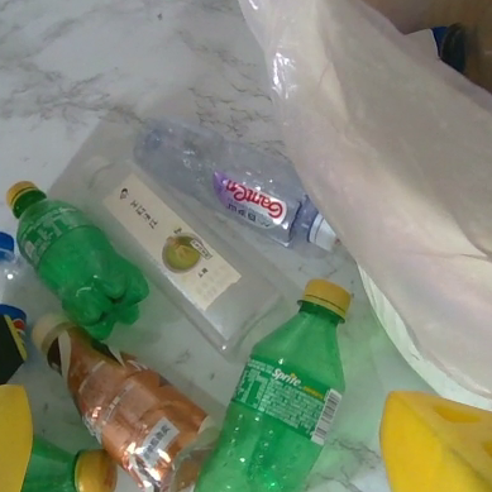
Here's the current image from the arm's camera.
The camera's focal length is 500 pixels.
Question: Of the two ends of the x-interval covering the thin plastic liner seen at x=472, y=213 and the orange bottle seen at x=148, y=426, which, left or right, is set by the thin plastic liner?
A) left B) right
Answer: B)

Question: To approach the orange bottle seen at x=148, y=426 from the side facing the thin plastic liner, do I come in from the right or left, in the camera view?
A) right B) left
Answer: A)

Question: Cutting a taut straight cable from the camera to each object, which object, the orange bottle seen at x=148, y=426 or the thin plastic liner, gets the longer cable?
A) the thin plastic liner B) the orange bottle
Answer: B)

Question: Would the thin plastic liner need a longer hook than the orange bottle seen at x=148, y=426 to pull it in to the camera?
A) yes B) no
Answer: B)

